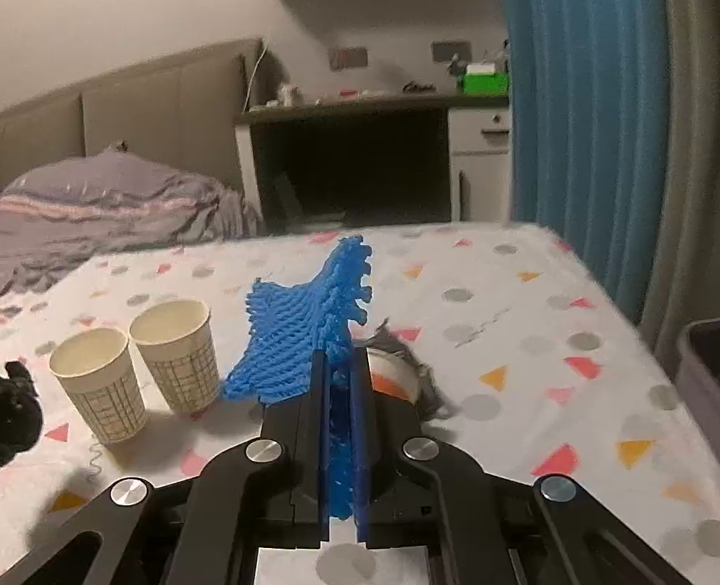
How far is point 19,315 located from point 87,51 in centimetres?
198.3

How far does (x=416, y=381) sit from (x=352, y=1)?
187.4 cm

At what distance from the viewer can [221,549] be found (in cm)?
5.7

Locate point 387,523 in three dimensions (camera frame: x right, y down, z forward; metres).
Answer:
(0.005, 0.041, 0.071)

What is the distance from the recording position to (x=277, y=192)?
1648 millimetres

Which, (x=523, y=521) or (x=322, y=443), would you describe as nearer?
(x=523, y=521)

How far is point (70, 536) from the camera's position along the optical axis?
5.4cm

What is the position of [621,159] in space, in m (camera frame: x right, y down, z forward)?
(0.416, -0.199, 0.584)

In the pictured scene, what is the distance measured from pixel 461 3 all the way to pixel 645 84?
1.493 m

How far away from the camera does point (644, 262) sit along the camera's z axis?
0.560m

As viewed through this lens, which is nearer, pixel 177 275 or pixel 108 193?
pixel 177 275

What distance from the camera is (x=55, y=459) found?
27.4 cm

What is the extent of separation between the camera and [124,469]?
0.902 ft

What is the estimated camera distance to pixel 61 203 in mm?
1448

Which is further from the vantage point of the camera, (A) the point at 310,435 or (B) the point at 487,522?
(A) the point at 310,435

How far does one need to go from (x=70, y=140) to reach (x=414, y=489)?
7.545 feet

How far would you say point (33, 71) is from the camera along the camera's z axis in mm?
1754
